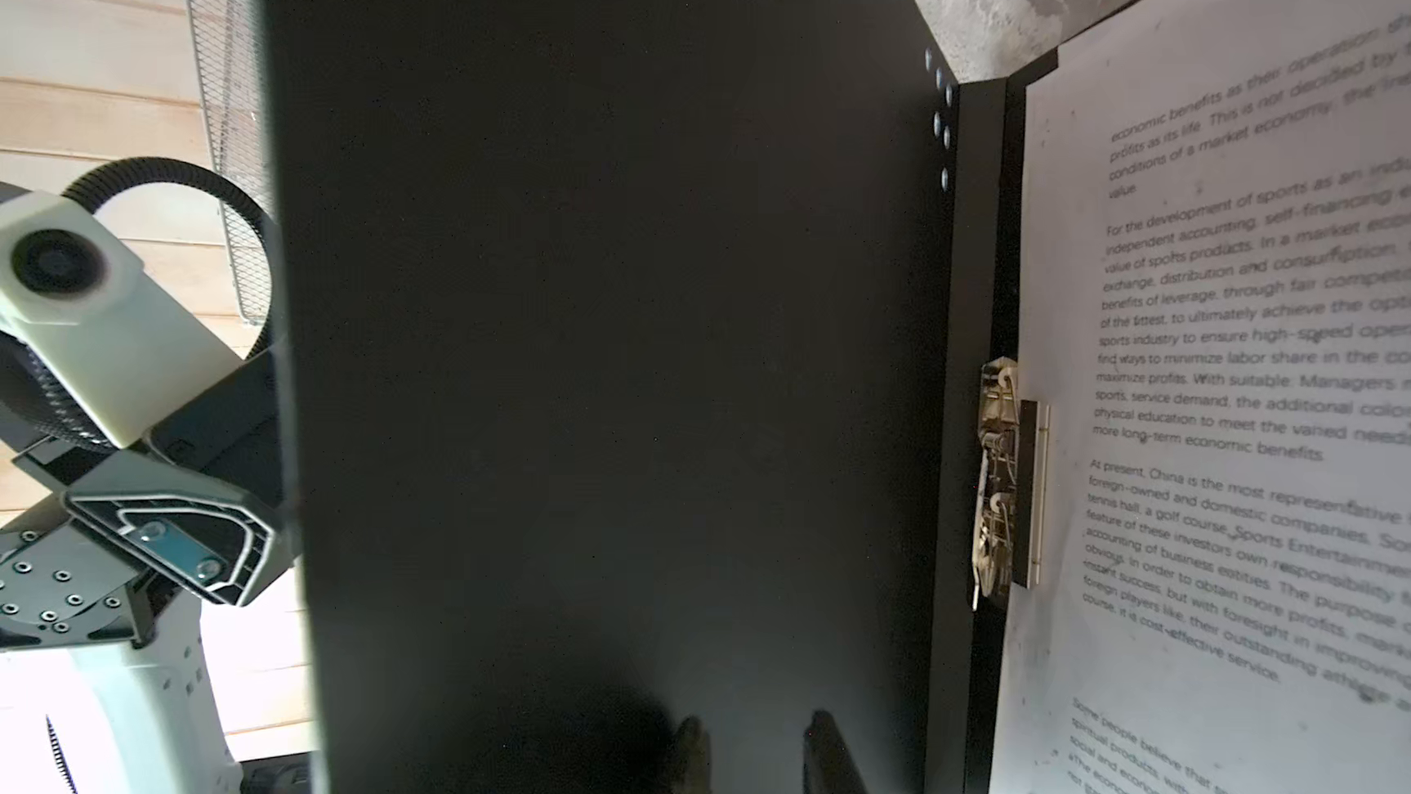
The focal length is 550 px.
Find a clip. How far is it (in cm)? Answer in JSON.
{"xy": [1006, 477], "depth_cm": 22.1}
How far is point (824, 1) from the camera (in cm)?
12.2
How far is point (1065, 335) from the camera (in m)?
0.20
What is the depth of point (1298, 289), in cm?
13.5
